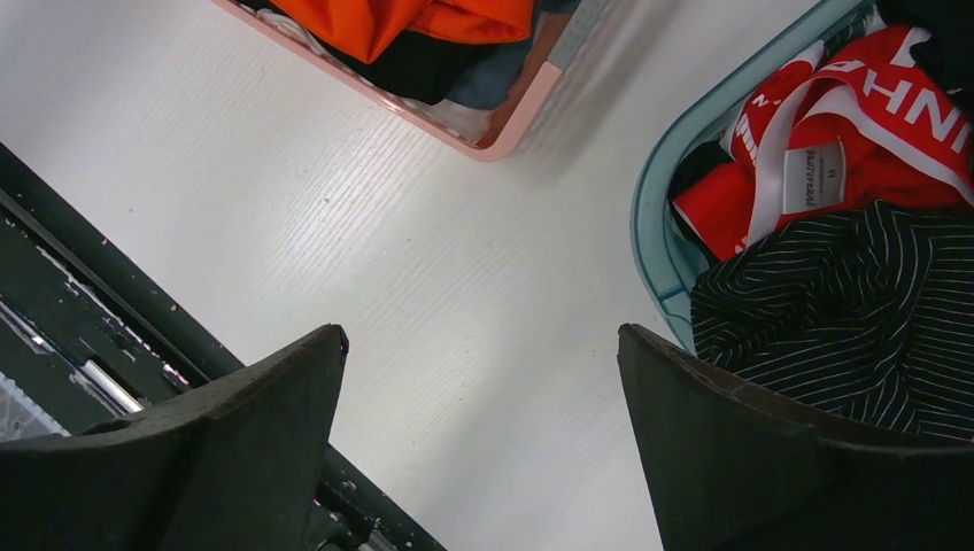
The horizontal direction the orange garment seen at [356, 23] must move in the image to reach the striped cloth seen at [833, 312] is right.
Sliding the orange garment seen at [356, 23] over to the striped cloth seen at [833, 312] would move it in the image in this vertical direction: down.
